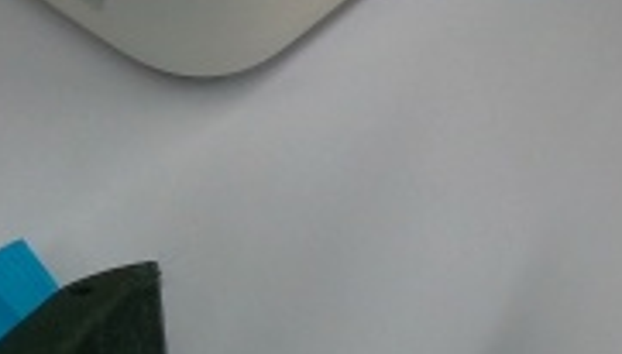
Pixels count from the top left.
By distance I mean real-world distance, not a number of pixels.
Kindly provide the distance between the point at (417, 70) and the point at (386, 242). 6.2 centimeters
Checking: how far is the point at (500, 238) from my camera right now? 20.0 centimeters
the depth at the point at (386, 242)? 19.9 centimeters
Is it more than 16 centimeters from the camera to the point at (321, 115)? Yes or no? yes
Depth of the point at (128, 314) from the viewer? 8.4 centimeters
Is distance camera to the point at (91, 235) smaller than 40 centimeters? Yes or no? yes
